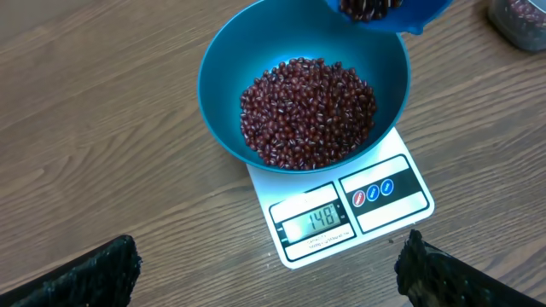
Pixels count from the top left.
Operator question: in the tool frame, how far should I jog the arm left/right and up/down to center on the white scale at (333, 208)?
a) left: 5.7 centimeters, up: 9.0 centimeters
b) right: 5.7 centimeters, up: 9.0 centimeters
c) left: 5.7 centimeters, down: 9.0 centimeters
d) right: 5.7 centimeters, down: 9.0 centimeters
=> d) right: 5.7 centimeters, down: 9.0 centimeters
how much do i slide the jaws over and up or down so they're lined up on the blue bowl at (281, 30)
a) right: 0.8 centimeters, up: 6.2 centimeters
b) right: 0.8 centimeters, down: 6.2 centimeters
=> a) right: 0.8 centimeters, up: 6.2 centimeters
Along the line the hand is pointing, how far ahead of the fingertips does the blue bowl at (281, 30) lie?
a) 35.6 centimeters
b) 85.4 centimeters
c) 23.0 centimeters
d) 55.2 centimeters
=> c) 23.0 centimeters
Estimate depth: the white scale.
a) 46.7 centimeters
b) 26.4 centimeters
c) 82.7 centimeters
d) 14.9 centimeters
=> b) 26.4 centimeters
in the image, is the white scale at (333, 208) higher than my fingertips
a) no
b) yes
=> b) yes
